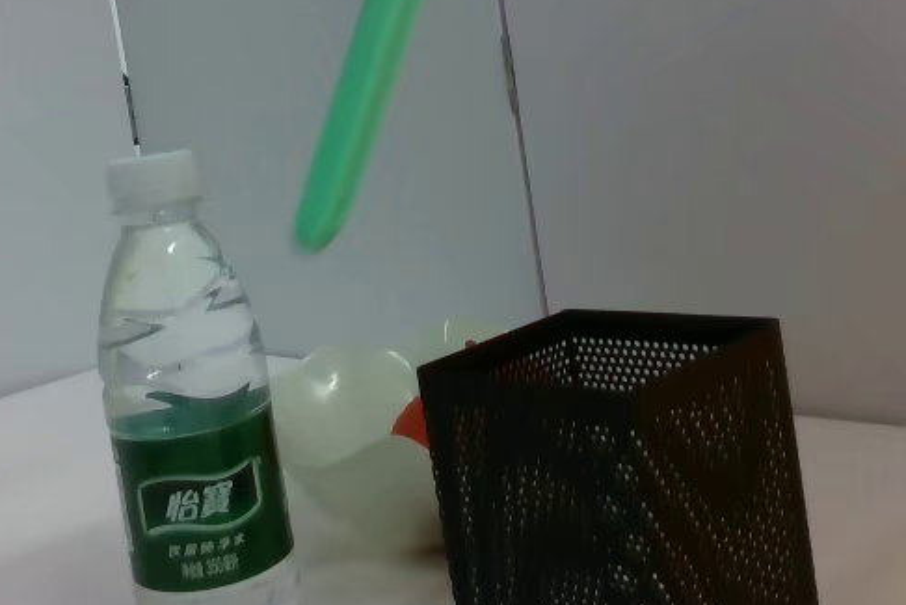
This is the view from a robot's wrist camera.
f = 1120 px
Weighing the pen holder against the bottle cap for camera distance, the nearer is the pen holder.
